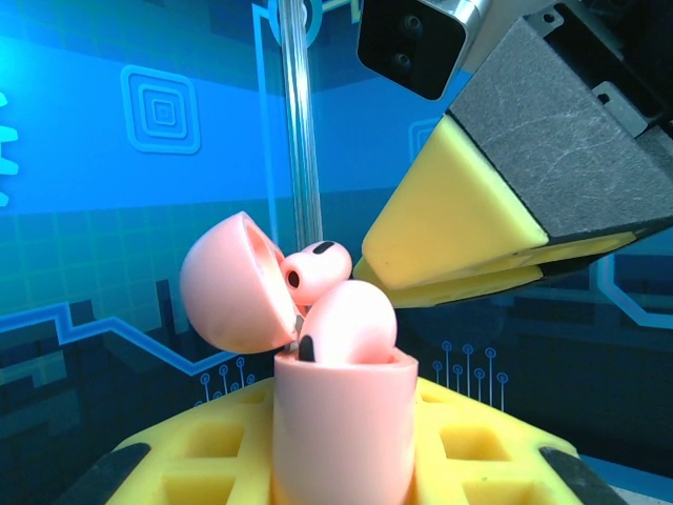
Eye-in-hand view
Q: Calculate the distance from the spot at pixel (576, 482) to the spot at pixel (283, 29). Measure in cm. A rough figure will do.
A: Approx. 84 centimeters
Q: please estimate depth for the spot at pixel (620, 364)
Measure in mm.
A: Approx. 554 millimeters
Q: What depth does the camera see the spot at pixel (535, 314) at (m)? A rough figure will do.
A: Approx. 0.61 meters
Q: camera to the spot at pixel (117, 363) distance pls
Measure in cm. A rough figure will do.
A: Approx. 54 centimeters
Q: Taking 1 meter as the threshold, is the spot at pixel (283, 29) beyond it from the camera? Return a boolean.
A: False
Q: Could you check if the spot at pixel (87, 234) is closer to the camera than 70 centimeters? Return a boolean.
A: True
